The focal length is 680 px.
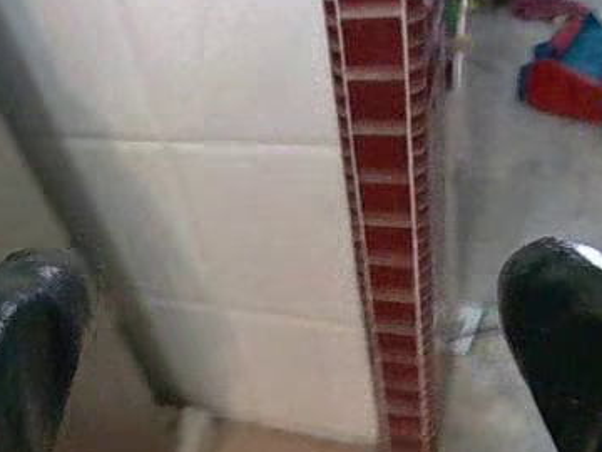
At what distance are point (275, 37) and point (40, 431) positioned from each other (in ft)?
1.599

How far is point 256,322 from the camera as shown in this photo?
0.797m

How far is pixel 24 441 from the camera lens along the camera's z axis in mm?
73

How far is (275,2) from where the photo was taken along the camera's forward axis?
51.6cm

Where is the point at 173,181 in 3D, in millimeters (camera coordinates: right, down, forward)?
(-128, -44, 678)

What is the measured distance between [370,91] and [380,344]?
0.316m

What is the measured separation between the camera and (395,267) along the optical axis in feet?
2.160

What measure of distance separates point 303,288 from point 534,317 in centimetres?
64.0

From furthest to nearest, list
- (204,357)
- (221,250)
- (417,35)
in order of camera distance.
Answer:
(204,357), (221,250), (417,35)

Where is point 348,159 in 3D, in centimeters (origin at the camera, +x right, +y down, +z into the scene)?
(4.0, -5.7, 59.1)

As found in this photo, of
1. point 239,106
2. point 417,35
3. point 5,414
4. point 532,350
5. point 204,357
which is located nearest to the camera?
point 5,414

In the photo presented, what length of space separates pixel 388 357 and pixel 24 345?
0.712 m

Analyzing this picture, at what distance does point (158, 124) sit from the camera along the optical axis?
2.076 ft

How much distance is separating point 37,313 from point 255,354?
778 mm

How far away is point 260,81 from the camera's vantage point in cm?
56.7

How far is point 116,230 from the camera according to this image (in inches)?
29.72

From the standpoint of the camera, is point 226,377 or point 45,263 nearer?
point 45,263

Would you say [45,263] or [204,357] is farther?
[204,357]

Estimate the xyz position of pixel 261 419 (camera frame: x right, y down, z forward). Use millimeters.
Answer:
(-55, 267, 940)

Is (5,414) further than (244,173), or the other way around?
(244,173)

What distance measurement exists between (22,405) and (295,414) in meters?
0.865

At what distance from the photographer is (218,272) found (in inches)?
29.67

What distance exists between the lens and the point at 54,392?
0.276ft
